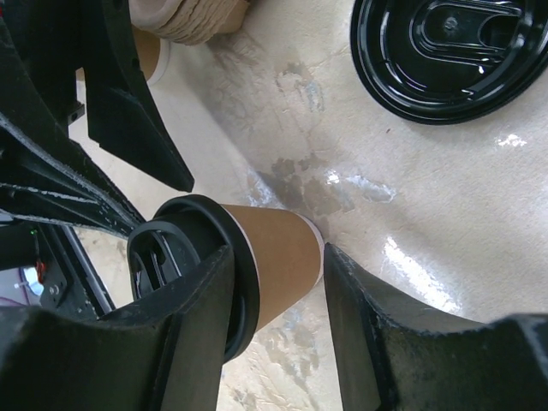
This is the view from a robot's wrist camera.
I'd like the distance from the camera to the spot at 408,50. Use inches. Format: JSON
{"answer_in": 7}
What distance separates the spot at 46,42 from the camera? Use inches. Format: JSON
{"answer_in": 6}
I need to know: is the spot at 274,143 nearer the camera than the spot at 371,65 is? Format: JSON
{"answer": false}
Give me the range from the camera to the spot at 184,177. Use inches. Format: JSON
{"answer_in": 8}
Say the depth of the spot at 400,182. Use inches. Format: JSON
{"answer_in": 8}
